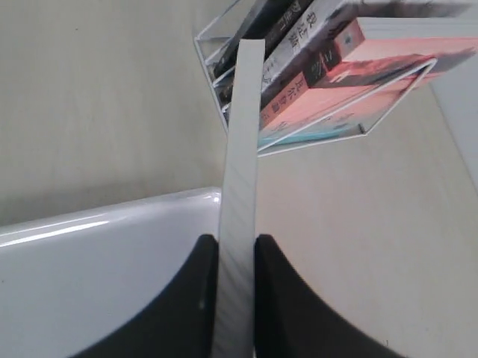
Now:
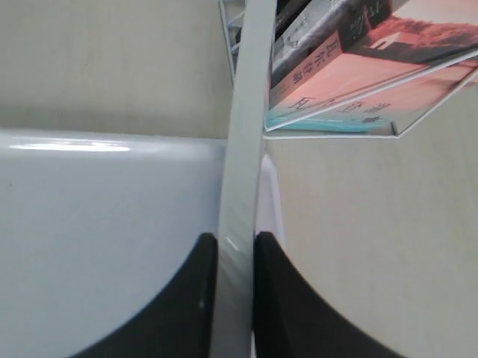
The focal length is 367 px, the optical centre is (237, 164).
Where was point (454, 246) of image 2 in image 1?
[429, 219]
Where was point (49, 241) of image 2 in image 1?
[95, 276]
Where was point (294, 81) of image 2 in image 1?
[273, 111]
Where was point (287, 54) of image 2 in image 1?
[264, 88]
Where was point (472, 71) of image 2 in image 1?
[413, 81]
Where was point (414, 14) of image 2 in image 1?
[359, 57]
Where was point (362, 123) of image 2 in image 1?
[334, 129]
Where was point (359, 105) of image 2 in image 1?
[329, 118]
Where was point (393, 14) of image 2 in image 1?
[343, 60]
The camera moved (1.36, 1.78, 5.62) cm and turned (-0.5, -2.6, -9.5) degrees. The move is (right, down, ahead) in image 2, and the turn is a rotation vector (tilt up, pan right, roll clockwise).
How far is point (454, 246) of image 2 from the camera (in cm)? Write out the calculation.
Same point in image 1: (429, 219)
Lens distortion: small
Corrected for the turn = (429, 219) rotated by (0.5, 2.6, 9.5) degrees = (438, 250)
Shift in x = 438 - 454 = -16 px
Pixels from centre = 438 - 237 = 201 px
Depth = (focal length · move right - pixels from centre · move ahead) / shift = (367 · 1.36 - 201 · 5.62) / (-16) = (499.12 - 1129.62) / (-16) = -630.5 / (-16) = 39.4 cm
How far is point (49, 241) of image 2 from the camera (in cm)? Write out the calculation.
Same point in image 1: (95, 276)
Lens distortion: small
Corrected for the turn = (95, 276) rotated by (0.5, 2.6, 9.5) degrees = (98, 248)
Shift in x = 98 - 49 = 49 px
Pixels from centre = 98 - 237 = -139 px
Depth = (focal length · move right - pixels from centre · move ahead) / shift = (367 · 1.36 - (-139) · 5.62) / 49 = (499.12 - (-781.18)) / 49 = 1280.3 / 49 = 26.1 cm
